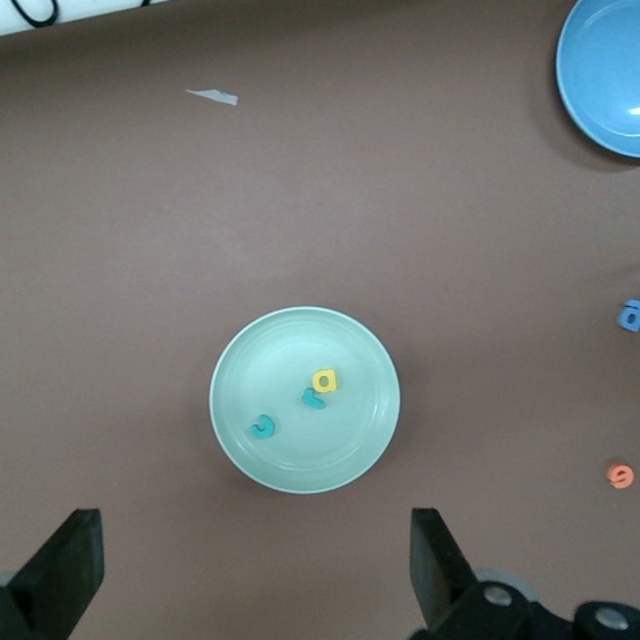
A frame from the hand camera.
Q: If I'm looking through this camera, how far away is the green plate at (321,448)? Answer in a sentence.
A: Looking through the camera, the green plate at (321,448) is about 22.2 inches away.
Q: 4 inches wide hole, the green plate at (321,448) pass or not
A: No
